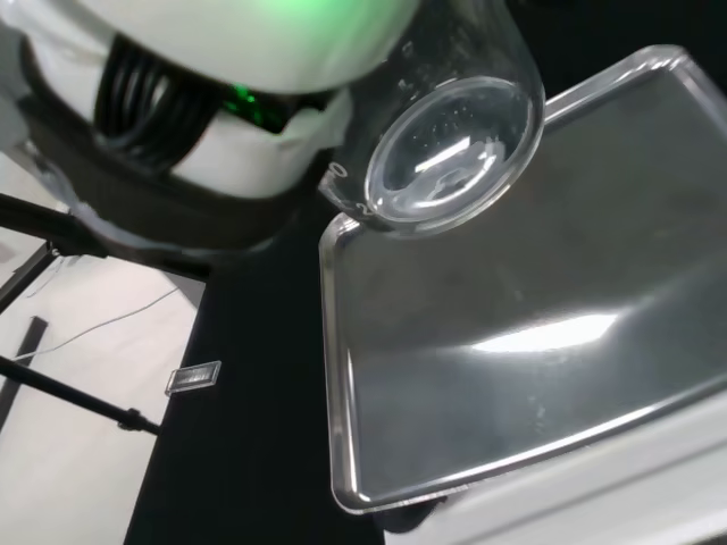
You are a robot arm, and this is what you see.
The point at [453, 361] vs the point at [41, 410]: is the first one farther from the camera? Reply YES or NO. NO
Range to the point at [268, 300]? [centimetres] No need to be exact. 49 cm
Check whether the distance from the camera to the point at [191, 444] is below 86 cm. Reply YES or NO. YES
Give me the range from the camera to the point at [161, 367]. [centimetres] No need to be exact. 198 cm
